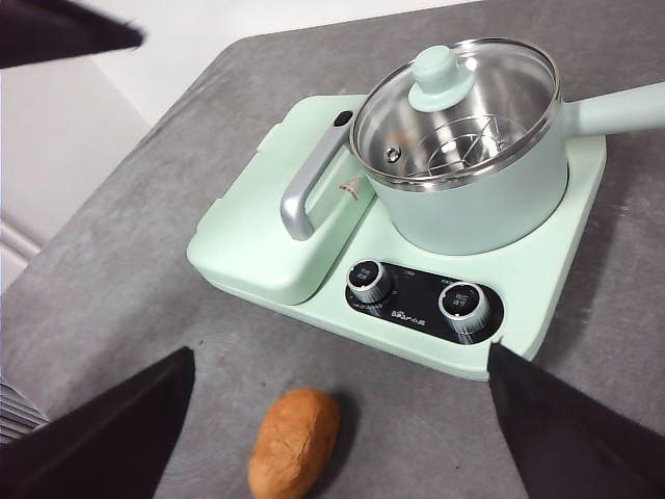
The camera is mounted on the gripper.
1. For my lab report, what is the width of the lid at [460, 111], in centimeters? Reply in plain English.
From the image, the width of the lid at [460, 111] is estimated at 9.9 cm.
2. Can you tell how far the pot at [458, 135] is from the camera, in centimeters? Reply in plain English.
The distance between the lens and the pot at [458, 135] is 35.7 cm.
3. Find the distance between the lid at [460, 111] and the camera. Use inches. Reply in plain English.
The range from the camera to the lid at [460, 111] is 13.7 in.
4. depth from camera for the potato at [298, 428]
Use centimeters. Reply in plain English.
Measured from the camera, the potato at [298, 428] is 36.1 cm away.
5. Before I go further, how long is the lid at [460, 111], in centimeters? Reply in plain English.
In real life, the lid at [460, 111] is about 15.0 cm long.
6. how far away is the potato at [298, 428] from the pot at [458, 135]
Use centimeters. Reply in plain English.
The real-world distance between the pot at [458, 135] and the potato at [298, 428] is approximately 25.5 cm.
